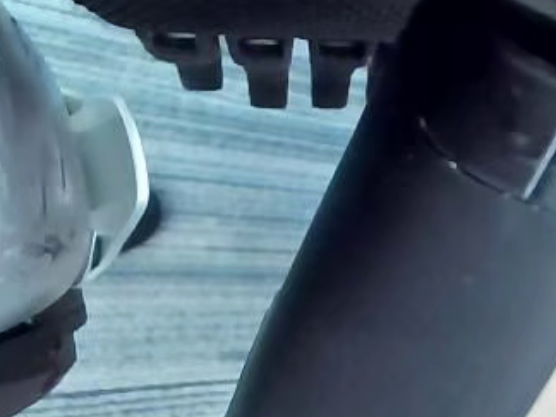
Q1. Give the depth of the point at [155, 16] relative to the camera.
A1. 0.076 m

Q2. Checking: how far is the point at [337, 136] from my camera right now?
A2. 0.565 m

Q3. In this image, which is closer: the point at [117, 86] or the point at [333, 124]?
A3. the point at [117, 86]

